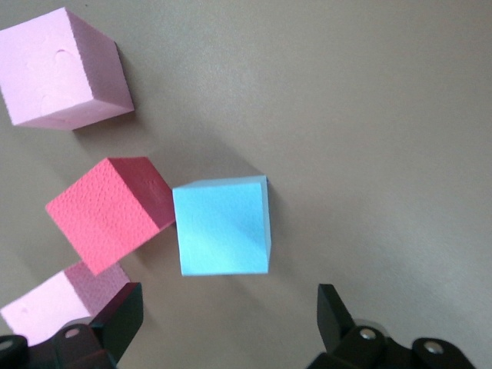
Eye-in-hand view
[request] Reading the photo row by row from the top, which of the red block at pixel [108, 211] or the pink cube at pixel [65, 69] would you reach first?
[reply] the pink cube
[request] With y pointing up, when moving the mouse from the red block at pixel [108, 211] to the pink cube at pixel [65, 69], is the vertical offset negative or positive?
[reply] positive
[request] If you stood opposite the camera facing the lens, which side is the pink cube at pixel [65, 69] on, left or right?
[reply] right
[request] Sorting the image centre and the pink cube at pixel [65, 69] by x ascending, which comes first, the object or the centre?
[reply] the object
